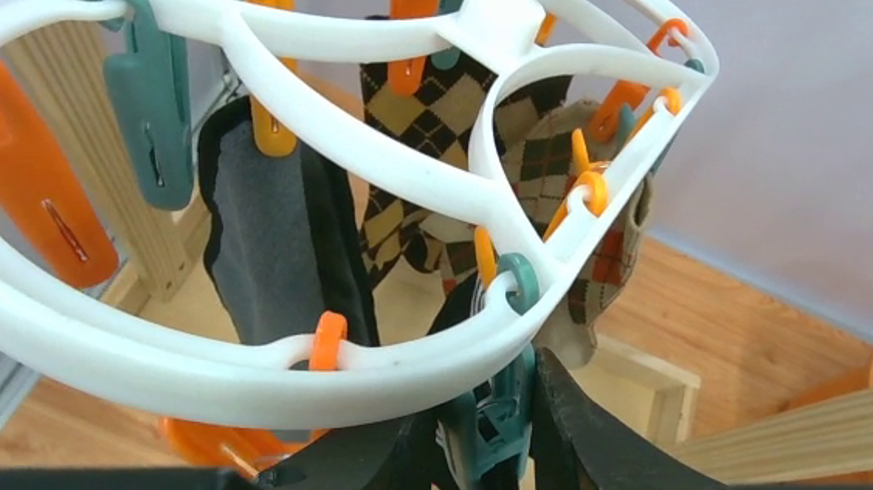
**Question:** For someone standing behind the camera and looking the same way, is the yellow-orange clip at (275, 140) to their right or left?
**Answer:** left

**Question:** After exchanging the positions of the yellow-orange clip at (275, 140) and the teal clip at (144, 76), would the camera see the teal clip at (144, 76) as the nearer of the two?
**Answer:** no

**Question:** Which direction should the yellow-orange clip at (275, 140) be pushed, away from the camera or toward the camera, so it ends up the same distance from the lens as the teal clip at (144, 76)?
**Answer:** toward the camera

